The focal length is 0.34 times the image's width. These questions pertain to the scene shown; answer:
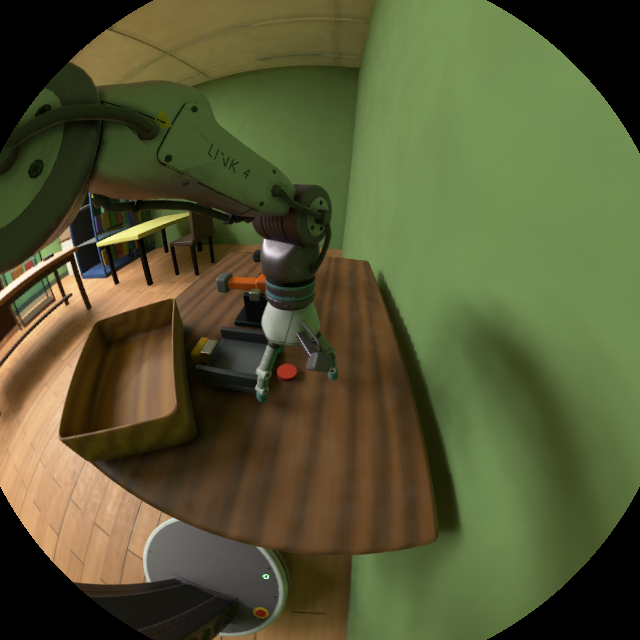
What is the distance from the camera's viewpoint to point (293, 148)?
275.8 cm

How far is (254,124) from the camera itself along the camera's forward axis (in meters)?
2.481

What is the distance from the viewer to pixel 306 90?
2.103m

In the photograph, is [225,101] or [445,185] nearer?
[445,185]

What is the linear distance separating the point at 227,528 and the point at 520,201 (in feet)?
1.625

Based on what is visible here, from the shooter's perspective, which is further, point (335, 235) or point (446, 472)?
point (335, 235)

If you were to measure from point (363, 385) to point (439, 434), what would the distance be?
0.165 m

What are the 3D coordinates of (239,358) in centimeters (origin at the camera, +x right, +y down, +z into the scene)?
(-13.7, 6.5, 34.9)

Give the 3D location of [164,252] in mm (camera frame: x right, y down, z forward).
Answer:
(-3157, -1370, 3482)

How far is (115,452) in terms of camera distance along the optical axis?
0.158 metres

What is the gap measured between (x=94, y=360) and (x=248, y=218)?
436mm

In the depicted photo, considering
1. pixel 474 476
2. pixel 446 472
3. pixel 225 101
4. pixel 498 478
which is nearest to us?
pixel 498 478

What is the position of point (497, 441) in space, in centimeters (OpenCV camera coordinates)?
(20.6, 14.1, 16.4)

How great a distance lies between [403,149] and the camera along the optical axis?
0.536 metres

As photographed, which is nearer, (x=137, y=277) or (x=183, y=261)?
(x=137, y=277)

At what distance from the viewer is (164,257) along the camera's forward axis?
321.7 centimetres

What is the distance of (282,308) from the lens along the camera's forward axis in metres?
0.240

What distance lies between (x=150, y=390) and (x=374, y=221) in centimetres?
113.4

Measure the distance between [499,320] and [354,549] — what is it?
313 mm

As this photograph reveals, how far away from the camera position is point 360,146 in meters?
1.711

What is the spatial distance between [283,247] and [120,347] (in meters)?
0.446

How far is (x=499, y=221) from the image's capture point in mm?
193

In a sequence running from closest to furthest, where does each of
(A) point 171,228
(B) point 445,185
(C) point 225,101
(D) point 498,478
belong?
(D) point 498,478
(B) point 445,185
(C) point 225,101
(A) point 171,228
